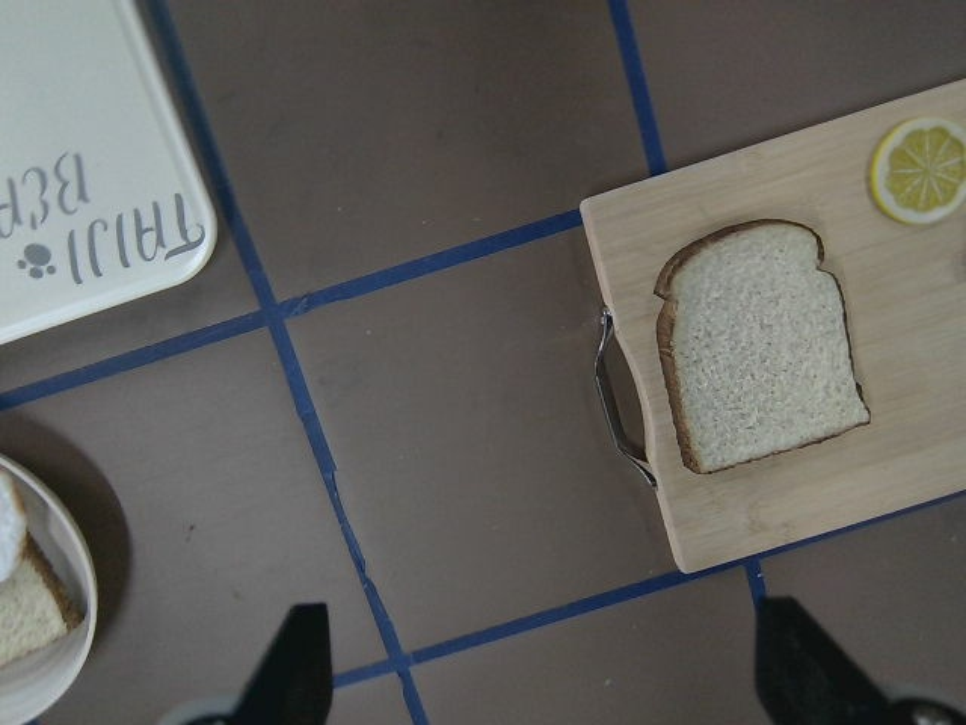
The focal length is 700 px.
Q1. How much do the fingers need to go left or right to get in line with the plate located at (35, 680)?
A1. 293 millimetres left.

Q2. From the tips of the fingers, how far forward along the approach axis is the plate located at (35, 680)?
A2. 255 millimetres.

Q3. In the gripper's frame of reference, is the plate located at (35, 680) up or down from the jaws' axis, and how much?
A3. 170 millimetres down.

